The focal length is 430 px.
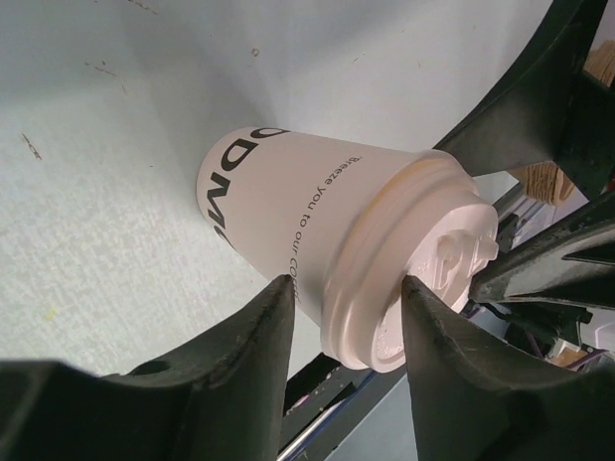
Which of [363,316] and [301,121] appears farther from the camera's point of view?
[301,121]

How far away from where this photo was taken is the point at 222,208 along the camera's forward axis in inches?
7.85

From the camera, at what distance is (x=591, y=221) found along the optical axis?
13.4cm

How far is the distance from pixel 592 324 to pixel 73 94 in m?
0.470

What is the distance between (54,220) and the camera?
0.183 metres

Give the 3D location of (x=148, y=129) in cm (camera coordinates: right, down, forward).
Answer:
(-6.8, -4.4, 19.3)

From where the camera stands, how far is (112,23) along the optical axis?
0.168 metres

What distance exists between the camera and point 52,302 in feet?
0.640

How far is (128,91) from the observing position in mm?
182

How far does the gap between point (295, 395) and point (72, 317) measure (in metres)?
0.214

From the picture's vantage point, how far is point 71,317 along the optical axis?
8.03 inches

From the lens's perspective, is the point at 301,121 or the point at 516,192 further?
the point at 516,192

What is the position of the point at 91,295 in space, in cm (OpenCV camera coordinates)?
(-9.8, 3.0, 20.6)

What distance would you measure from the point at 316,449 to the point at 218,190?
32.8 cm

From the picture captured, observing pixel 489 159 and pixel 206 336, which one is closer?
pixel 206 336

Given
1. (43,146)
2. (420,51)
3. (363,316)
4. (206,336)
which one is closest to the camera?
(206,336)

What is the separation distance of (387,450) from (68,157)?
0.568 metres

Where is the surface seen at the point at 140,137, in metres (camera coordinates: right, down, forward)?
(-0.071, -0.040, 0.192)

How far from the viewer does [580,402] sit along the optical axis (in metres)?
0.034

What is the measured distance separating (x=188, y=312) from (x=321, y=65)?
0.159m

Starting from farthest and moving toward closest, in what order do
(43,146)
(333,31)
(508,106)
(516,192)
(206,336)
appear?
(516,192) > (333,31) > (508,106) > (43,146) > (206,336)

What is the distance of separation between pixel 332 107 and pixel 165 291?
0.470ft

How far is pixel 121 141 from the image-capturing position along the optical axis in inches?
7.40
